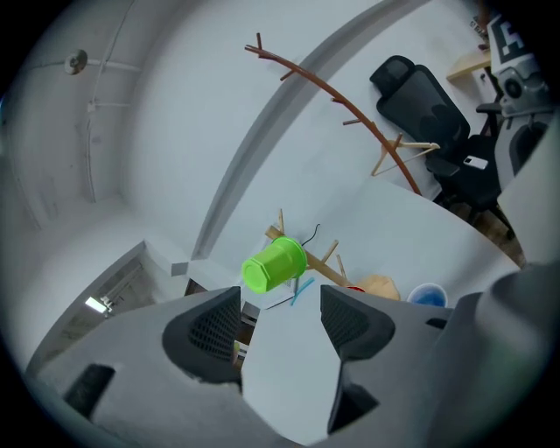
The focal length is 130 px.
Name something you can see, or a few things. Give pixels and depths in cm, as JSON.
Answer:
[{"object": "green cup", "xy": [273, 265], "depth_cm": 15.3}]

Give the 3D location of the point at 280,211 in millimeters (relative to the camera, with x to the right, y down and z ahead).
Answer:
(3, -21, 277)

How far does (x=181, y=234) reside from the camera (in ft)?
4.12

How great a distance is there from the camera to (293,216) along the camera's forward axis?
1.03m

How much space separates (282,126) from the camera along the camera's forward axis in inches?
29.84

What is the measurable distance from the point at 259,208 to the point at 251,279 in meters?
0.94

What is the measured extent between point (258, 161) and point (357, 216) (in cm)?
73.7

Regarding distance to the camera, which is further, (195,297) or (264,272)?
(264,272)

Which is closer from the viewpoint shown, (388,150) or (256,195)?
(388,150)

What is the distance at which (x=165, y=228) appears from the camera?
1278mm

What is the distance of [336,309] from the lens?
0.07 metres

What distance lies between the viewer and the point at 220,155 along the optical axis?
0.79 metres

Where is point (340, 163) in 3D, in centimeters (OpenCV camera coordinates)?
(40.9, -38.6, 78.7)

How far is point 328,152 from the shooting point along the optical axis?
2.549 ft

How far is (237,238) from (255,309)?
3.744 feet

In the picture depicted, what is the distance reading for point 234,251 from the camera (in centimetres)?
137.6

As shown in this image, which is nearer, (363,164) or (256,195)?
(363,164)

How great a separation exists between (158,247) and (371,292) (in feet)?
6.44
